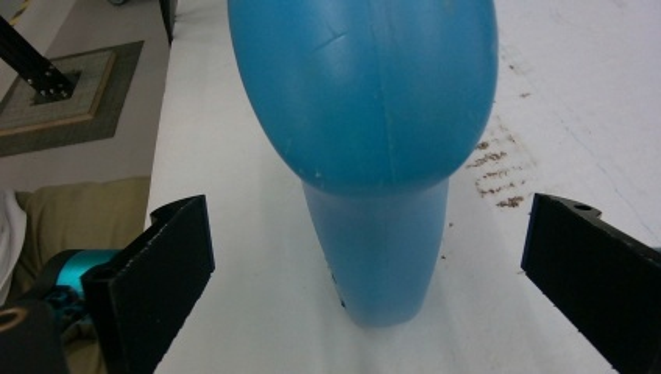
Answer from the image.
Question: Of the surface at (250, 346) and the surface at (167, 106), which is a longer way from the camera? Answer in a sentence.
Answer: As for the surface at (250, 346) and the surface at (167, 106), the farther away is the surface at (167, 106).

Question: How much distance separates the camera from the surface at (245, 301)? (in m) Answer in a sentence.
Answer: The scene depth at the surface at (245, 301) is 0.197m.

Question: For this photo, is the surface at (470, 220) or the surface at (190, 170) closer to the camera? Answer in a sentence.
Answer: Looking at the surface at (470, 220) and the surface at (190, 170), the camera sits closer to the surface at (470, 220).

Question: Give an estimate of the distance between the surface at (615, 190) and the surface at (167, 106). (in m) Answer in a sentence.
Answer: The direct distance between the surface at (615, 190) and the surface at (167, 106) works out to 0.339m.

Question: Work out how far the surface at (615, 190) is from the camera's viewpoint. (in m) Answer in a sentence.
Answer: From where the picture was taken, the surface at (615, 190) is about 0.202m away.

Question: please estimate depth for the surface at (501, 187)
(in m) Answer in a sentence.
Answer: From where the picture was taken, the surface at (501, 187) is about 0.213m away.

